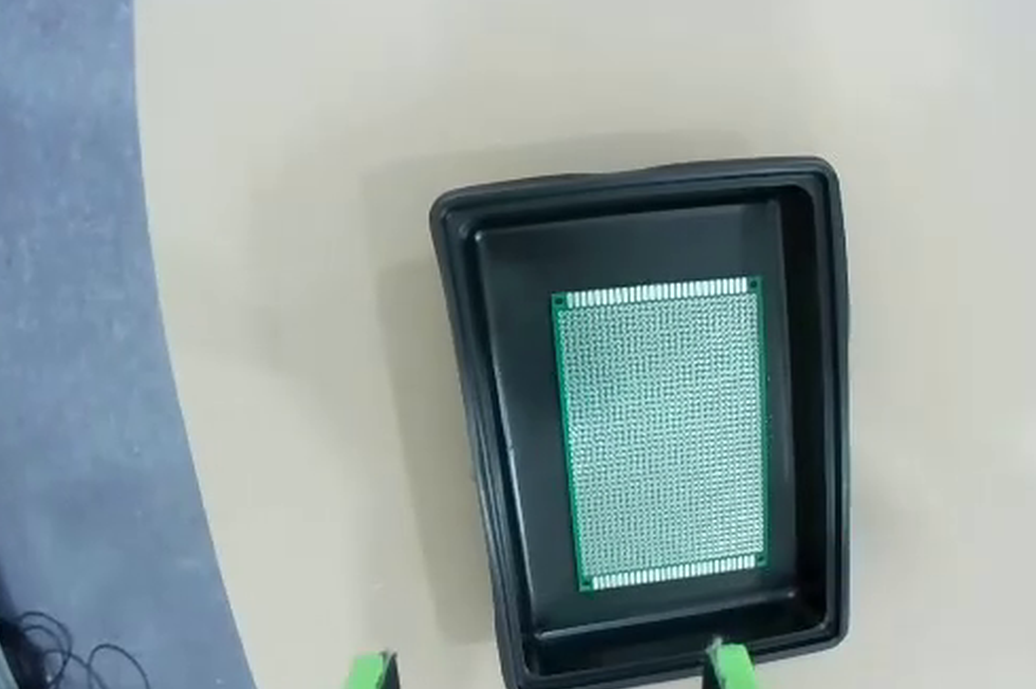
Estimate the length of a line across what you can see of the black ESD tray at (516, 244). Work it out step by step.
Actual size ≈ 13.3 cm
Opposite edges: (472, 448), (846, 390)
Size in the image = √((846 − 472)² + (448 − 390)²) = 378 px
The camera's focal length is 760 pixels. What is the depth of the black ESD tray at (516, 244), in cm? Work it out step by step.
Distance from the camera = focal length × actual size ÷ size in the image = 760 × 13.3 ÷ 378 = 26.7 cm
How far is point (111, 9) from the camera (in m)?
0.920
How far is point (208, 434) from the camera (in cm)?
27.7
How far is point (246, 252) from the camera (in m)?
0.259
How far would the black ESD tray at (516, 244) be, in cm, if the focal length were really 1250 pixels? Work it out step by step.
Distance from the camera = focal length × actual size ÷ size in the image = 1250 × 13.3 ÷ 378 = 44.0 cm
